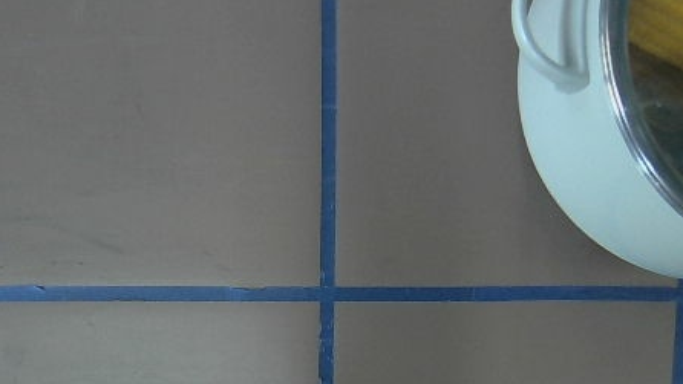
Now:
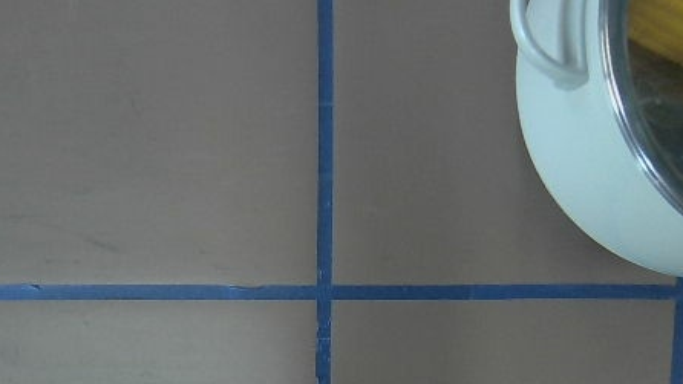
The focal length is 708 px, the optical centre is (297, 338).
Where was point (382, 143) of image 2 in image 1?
[384, 145]
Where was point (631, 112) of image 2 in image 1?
[632, 115]
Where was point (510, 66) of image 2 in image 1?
[512, 69]
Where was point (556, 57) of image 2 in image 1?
[557, 60]
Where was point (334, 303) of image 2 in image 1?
[337, 305]
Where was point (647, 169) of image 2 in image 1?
[647, 171]
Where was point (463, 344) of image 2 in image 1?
[465, 346]
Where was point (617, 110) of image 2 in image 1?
[618, 113]
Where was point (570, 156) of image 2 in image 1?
[571, 159]
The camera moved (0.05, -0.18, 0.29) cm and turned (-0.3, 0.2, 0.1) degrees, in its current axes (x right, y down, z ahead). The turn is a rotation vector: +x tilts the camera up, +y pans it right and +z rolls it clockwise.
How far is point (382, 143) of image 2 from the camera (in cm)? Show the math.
Same point in image 1: (384, 145)
Lens distortion: small
With the camera's turn undone = (384, 145) rotated by (0.3, -0.2, -0.1) degrees = (381, 141)
Parallax in y = 141 - 143 = -2 px, too small to triangulate
Depth ≈ 45.7 cm
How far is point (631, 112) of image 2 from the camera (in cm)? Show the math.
Same point in image 1: (632, 115)
Lens distortion: small
With the camera's turn undone = (632, 115) rotated by (0.3, -0.2, -0.1) degrees = (629, 111)
Parallax in x = 629 - 631 = -2 px, too small to triangulate
Depth ≈ 32.8 cm
